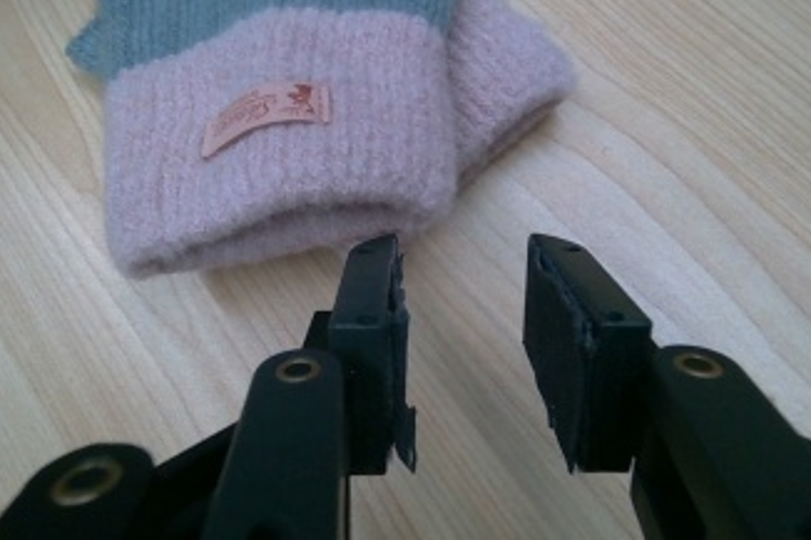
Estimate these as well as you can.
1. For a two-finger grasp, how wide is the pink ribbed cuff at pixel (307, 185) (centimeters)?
8.0 cm
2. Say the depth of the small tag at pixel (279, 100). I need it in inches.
4.7 in
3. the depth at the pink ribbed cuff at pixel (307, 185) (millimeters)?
111 mm
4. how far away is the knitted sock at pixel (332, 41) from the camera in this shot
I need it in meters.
0.128 m
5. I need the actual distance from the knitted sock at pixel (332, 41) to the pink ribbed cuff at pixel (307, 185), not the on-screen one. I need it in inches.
1.6 in
